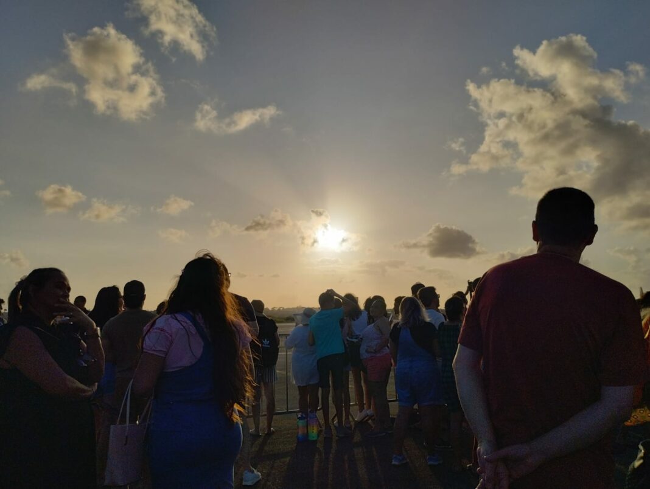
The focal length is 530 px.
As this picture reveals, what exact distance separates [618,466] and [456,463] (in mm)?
1927

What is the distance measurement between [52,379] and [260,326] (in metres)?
5.17

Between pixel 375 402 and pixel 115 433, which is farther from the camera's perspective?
pixel 375 402

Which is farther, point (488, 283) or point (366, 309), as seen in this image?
point (366, 309)

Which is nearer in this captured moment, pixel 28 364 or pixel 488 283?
pixel 488 283

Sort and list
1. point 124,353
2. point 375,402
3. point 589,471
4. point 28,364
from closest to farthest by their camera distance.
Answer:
point 589,471 < point 28,364 < point 124,353 < point 375,402

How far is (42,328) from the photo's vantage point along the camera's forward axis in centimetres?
321

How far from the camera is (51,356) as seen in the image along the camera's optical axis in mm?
3150

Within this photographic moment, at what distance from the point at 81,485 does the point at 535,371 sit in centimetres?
271

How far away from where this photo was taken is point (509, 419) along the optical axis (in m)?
2.15

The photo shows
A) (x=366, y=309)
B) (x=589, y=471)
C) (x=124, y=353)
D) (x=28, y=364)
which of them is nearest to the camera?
(x=589, y=471)

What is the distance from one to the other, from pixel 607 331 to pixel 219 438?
6.89ft

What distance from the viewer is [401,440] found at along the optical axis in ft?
22.2

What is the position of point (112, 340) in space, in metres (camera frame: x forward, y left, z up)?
(5.27, 2.10, -0.95)

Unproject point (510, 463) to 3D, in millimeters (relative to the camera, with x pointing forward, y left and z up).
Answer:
(2096, -731, -861)

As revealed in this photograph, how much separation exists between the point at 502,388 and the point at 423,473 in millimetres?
4835

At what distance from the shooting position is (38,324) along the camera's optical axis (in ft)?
10.5

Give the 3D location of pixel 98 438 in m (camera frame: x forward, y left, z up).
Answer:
(5.68, 2.42, -2.07)

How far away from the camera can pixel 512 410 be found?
2.14m

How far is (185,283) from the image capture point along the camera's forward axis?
3.24 meters

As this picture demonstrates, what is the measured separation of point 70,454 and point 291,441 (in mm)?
5462

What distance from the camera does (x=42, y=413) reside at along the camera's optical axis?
307cm

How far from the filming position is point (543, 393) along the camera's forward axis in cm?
210
